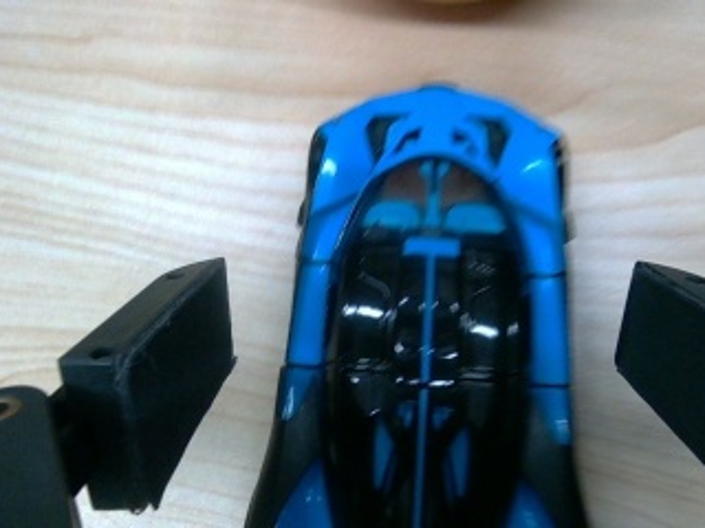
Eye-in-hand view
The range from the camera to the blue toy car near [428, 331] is 89 mm.
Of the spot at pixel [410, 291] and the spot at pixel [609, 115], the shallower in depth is the spot at pixel [410, 291].
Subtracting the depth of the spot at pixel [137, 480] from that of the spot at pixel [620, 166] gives 75 mm.
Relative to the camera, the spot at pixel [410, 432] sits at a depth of 84 mm.
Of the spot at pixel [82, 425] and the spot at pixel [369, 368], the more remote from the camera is the spot at pixel [369, 368].
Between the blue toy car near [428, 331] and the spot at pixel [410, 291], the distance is 8 mm.
